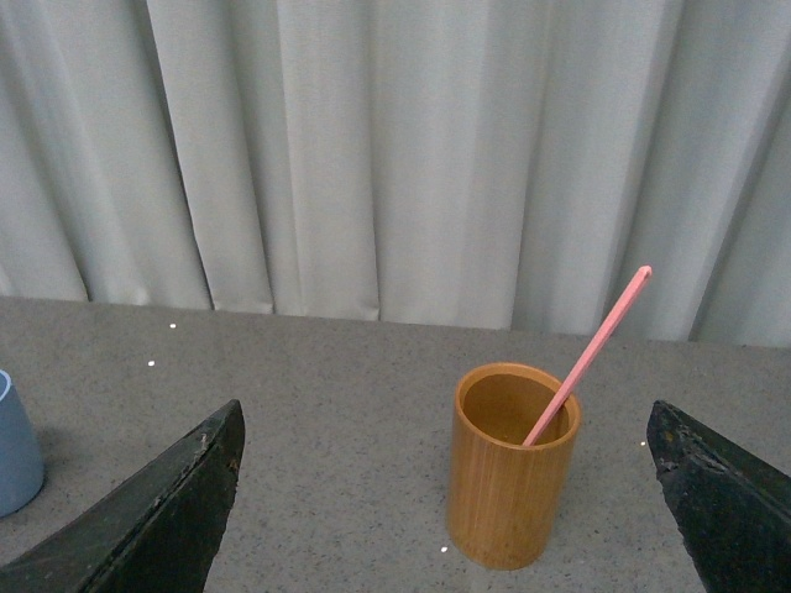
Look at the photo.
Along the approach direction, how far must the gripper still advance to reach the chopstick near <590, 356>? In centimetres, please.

17.9 cm ahead.

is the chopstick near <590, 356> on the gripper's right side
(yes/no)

Yes.

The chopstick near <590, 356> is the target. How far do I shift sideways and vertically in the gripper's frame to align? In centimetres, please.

It's 11.5 cm right and 11.7 cm down in the gripper's frame.

